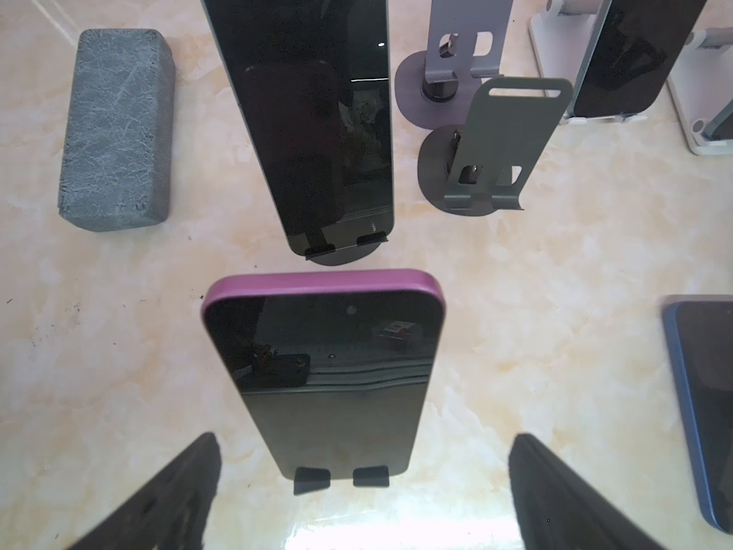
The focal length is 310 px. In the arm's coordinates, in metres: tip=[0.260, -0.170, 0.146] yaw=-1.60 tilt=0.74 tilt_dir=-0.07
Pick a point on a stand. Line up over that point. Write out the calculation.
Stand: at (437, 79)
Spot straight below the gripper: (362, 427)
Error right in the image ~ 0.059 m
Error up in the image ~ 0.222 m
Image right, in the arm's axes = (cos(yaw), sin(yaw)) = (cos(-1.60), sin(-1.60)) = (-0.029, -1.000)
Image up, in the arm's axes = (-sin(yaw), cos(yaw)) = (1.000, -0.029)
Move = error right * image right + error up * image up = 0.059 * (-0.029, -1.000) + 0.222 * (1.000, -0.029) = (0.220, -0.065) m
Target = tip + move = (0.260, -0.170) + (0.220, -0.065) = (0.480, -0.235) m
Distance to move = sqrt(0.220**2 + (-0.065)**2) = 0.229 m
Already lined up (within 0.02 m)? 0.229 >= 0.02, so no
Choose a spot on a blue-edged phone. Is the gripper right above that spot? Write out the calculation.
Blue-edged phone: at (729, 475)
Spot straight below the gripper: (362, 427)
Error right in the image ~ 0.253 m
Error up in the image ~ -0.044 m
Image right, in the arm's axes = (cos(yaw), sin(yaw)) = (cos(-1.60), sin(-1.60)) = (-0.029, -1.000)
Image up, in the arm's axes = (-sin(yaw), cos(yaw)) = (1.000, -0.029)
Move = error right * image right + error up * image up = 0.253 * (-0.029, -1.000) + (-0.044) * (1.000, -0.029) = (-0.051, -0.252) m
Target = tip + move = (0.260, -0.170) + (-0.051, -0.252) = (0.209, -0.422) m
Distance to move = sqrt((-0.051)**2 + (-0.252)**2) = 0.257 m
Lined up (within 0.02 m)? 0.257 >= 0.02, so no
